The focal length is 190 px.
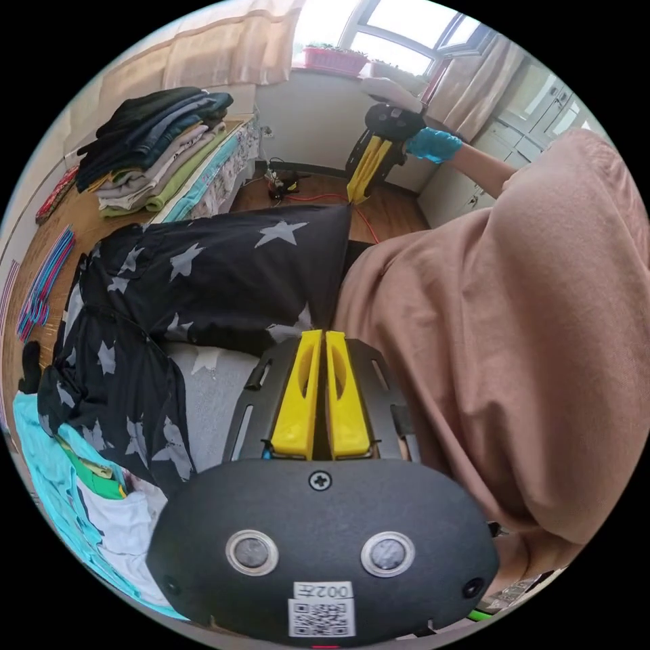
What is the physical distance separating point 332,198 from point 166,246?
143.2 centimetres

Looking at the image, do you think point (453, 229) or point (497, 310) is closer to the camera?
point (497, 310)

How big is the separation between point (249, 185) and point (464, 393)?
1.80 meters

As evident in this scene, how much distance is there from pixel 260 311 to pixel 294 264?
75mm

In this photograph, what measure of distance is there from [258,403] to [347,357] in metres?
0.05

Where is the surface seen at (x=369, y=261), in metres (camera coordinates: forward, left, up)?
(0.211, -0.049, 0.081)

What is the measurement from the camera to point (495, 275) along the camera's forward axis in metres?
0.11

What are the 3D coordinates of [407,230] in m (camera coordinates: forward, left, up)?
(1.414, -0.684, 0.849)

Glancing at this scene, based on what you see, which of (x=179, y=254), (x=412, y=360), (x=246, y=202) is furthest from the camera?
(x=246, y=202)

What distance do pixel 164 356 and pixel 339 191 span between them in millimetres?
1721

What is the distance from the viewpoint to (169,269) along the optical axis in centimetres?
26.2

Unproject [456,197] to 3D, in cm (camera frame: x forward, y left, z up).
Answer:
(110.9, -103.7, 107.4)

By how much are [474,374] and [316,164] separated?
1.91 metres

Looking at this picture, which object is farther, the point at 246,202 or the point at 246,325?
the point at 246,202

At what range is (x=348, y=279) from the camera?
0.23 metres

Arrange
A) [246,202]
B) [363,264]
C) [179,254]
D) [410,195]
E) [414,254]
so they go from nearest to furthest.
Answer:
[414,254]
[363,264]
[179,254]
[246,202]
[410,195]

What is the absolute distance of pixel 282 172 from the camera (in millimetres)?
1275

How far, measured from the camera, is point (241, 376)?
8.91 inches

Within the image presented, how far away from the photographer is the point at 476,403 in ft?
0.29

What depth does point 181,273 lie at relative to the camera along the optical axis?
255 millimetres

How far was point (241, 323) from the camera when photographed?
0.23m

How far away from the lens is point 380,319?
169mm

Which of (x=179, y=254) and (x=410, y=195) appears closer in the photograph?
(x=179, y=254)
